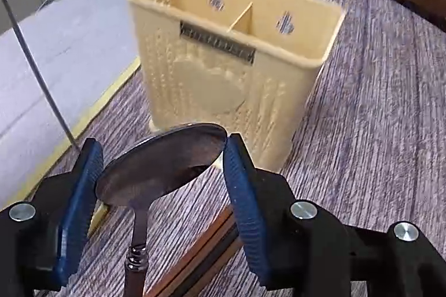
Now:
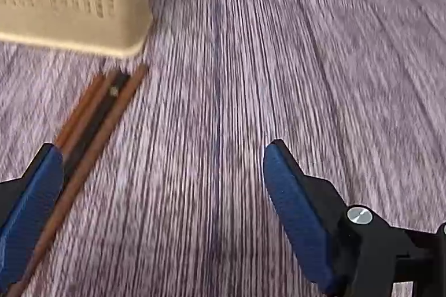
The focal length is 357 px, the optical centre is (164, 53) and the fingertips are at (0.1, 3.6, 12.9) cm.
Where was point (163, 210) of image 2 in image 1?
out of view
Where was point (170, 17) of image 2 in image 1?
[306, 149]
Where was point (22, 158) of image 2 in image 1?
[156, 258]
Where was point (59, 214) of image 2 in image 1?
out of view
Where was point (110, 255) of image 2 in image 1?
out of view
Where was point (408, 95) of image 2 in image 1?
out of view
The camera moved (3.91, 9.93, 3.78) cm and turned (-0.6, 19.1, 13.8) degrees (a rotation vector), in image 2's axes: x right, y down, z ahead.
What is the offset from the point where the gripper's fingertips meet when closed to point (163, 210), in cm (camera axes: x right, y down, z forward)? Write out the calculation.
Match in image 1: out of view, so can't triangulate
Depth ≈ 18.0 cm
Right of the camera ≈ 0.0 cm
Down from the camera ≈ 8.5 cm
Offset = (right, down, depth) − fingertips = (0.0, 8.5, 18.0) − (0.1, 3.6, 12.9) = (-0.1, 4.9, 5.1) cm
Is that point where the fingertips would close? no
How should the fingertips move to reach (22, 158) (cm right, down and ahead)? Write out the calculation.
Match in image 1: (156, 258)
Lens distortion: too large to triangulate
Depth ≈ 20.2 cm
Right of the camera ≈ -8.8 cm
Down from the camera ≈ 6.5 cm
Offset = (right, down, depth) − fingertips = (-8.8, 6.5, 20.2) − (0.1, 3.6, 12.9) = (-8.9, 2.9, 7.3) cm
Is that point where the fingertips would close? no
